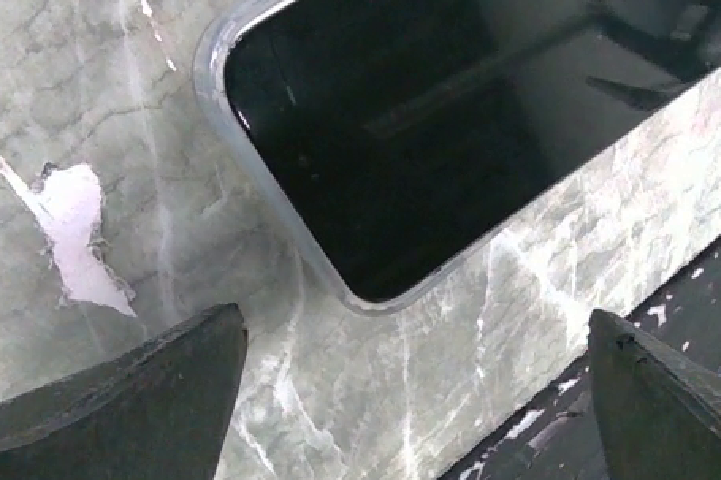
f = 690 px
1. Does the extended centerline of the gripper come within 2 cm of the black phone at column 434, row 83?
No
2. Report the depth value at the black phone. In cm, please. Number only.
14.6
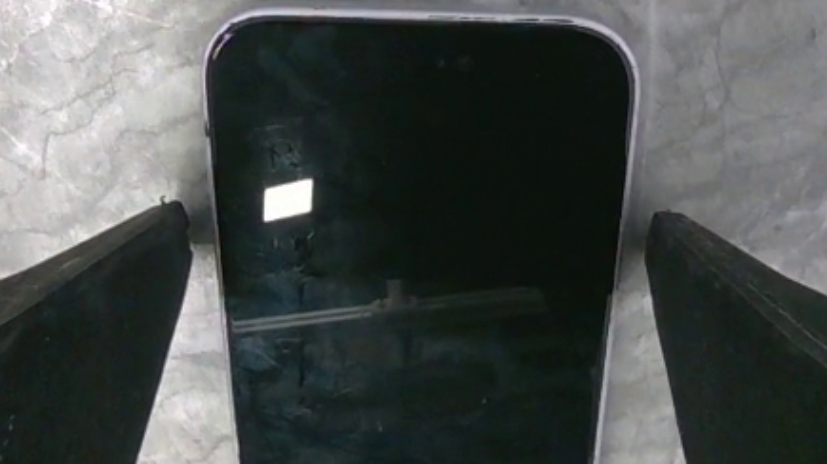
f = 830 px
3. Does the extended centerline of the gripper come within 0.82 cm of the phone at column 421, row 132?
No
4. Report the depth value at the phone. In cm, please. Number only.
13.7
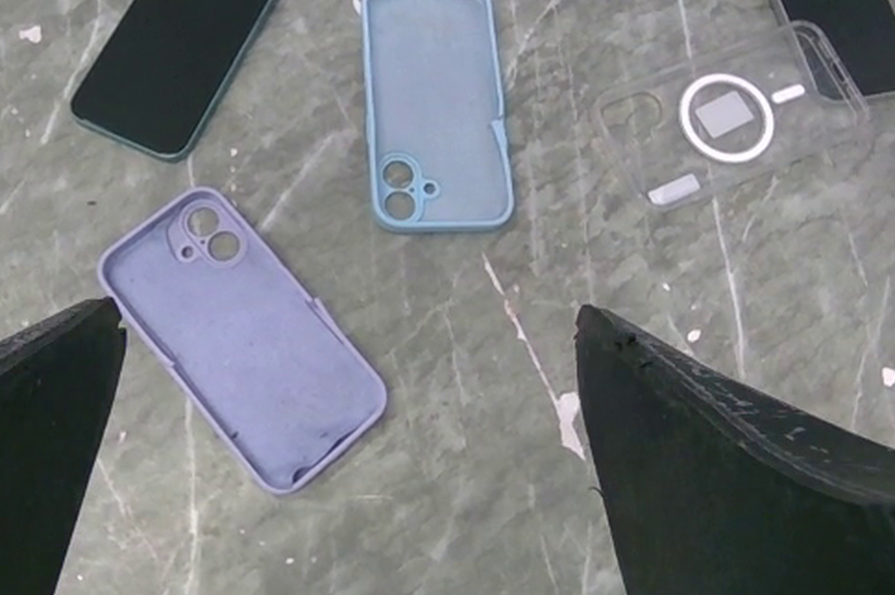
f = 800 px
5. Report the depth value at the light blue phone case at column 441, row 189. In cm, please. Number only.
43.4
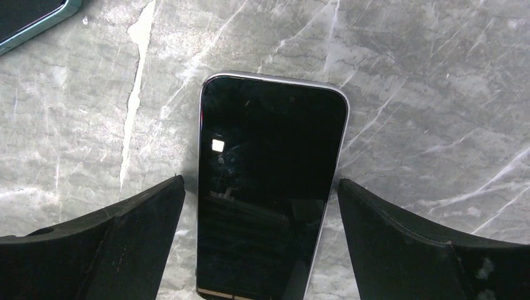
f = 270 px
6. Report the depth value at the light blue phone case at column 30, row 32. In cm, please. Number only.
12.2
